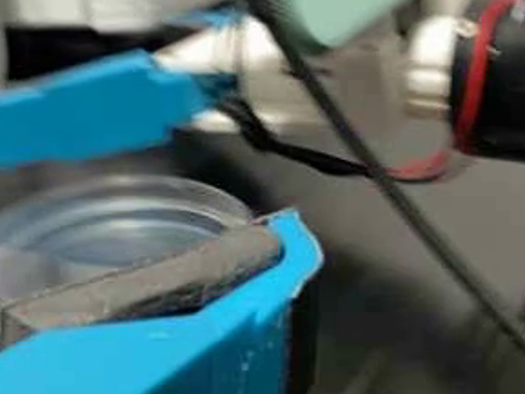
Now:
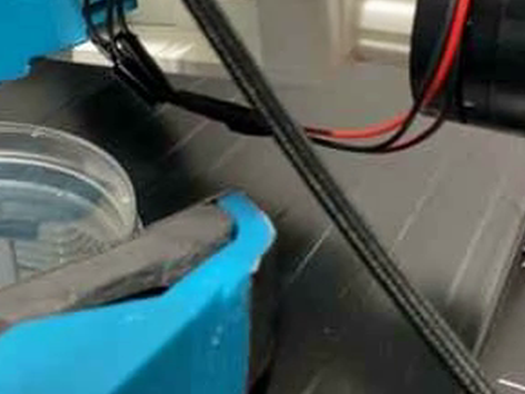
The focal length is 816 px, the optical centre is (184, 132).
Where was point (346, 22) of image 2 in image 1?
[398, 87]
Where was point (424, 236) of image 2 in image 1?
[473, 253]
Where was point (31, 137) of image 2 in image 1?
[169, 186]
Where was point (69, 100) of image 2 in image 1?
[187, 168]
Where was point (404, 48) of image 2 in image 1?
[441, 105]
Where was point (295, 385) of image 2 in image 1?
[375, 344]
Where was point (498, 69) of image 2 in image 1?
[507, 113]
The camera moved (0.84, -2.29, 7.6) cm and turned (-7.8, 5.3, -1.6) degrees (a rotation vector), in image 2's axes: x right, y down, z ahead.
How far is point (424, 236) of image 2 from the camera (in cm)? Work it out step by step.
Same point in image 1: (473, 253)
Lens distortion: small
Without the rotation = (473, 253) rotated by (7.8, -5.3, 1.6) degrees = (386, 146)
Disparity in y = 146 − 236 = -90 px
Pixels from centre = 146 − 132 = 14 px
Depth = (focal length × move down − pixels from centre × move ahead) / disparity = (816 × (-2.29) − 14 × 7.6) / (-90) = (-1868.64 − 106.4) / (-90) = -1975.04 / (-90) = 21.9 cm
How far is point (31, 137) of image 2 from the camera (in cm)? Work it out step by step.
Same point in image 1: (169, 186)
Lens distortion: small
Without the rotation = (169, 186) rotated by (7.8, -5.3, 1.6) degrees = (93, 73)
Disparity in y = 73 − 137 = -64 px
Pixels from centre = 73 − 132 = -59 px
Depth = (focal length × move down − pixels from centre × move ahead) / disparity = (816 × (-2.29) − (-59) × 7.6) / (-64) = (-1868.64 − (-448.4)) / (-64) = -1420.24 / (-64) = 22.2 cm
